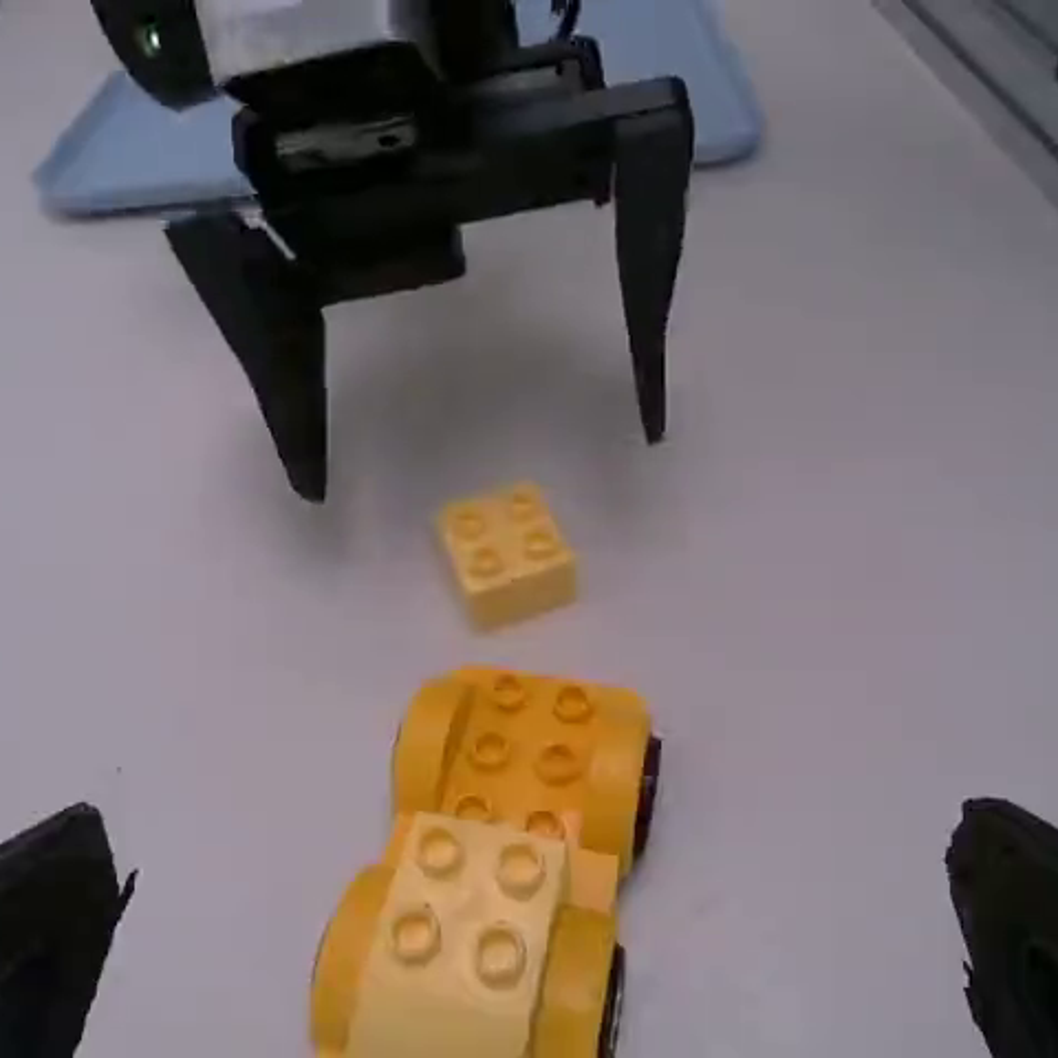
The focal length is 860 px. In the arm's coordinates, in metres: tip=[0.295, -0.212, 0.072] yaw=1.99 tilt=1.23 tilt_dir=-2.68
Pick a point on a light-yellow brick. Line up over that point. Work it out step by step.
Light-yellow brick: at (450, 937)
Going straight down, the gripper lands at: (595, 1042)
Error right in the picture ≈ -0.025 m
Error up in the picture ≈ 0.015 m
Picture right, in the arm's axes = (cos(yaw), sin(yaw)) = (cos(1.99), sin(1.99)) = (-0.407, 0.913)
Picture up, in the arm's axes = (-sin(yaw), cos(yaw)) = (-0.913, -0.407)
Move = error right * picture right + error up * picture up = -0.025 * (-0.407, 0.913) + 0.015 * (-0.913, -0.407) = (-0.004, -0.029) m
Target = tip + move = (0.295, -0.212) + (-0.004, -0.029) = (0.291, -0.241) m
Length of the move = sqrt((-0.004)^2 + (-0.029)^2) = 0.029 m
Lined up before moving (within 0.02 m)? 0.029 >= 0.02, so no
